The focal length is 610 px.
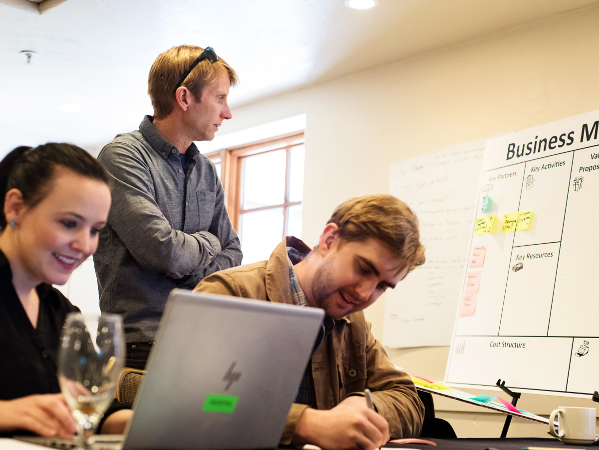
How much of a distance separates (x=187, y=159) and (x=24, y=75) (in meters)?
2.76

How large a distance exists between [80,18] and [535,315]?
2787 mm

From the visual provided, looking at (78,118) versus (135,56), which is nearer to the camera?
(135,56)

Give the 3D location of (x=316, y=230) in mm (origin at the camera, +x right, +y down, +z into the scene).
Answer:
(116, 38, 4169)

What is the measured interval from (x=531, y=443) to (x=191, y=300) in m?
1.10

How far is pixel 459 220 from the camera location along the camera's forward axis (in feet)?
11.3

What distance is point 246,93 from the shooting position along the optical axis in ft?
14.7

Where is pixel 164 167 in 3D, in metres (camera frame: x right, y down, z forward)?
(-0.42, -0.18, 1.88)

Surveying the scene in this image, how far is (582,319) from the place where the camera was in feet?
7.72

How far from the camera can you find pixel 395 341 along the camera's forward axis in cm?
364

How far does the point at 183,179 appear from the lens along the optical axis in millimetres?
1925

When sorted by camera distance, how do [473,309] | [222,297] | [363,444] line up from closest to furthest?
[222,297], [363,444], [473,309]

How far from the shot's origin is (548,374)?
2398 mm

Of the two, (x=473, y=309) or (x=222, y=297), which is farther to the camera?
(x=473, y=309)

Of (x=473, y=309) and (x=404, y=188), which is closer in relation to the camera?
(x=473, y=309)

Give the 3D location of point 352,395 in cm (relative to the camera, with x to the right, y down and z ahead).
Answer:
(11, 37, 131)

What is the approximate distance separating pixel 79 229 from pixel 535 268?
2066 mm

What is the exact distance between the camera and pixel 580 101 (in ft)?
10.0

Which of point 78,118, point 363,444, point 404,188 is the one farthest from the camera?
point 78,118

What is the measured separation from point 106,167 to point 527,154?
6.27 ft

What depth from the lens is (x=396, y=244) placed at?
4.42ft

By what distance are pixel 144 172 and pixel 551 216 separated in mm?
1731

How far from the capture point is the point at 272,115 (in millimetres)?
4530
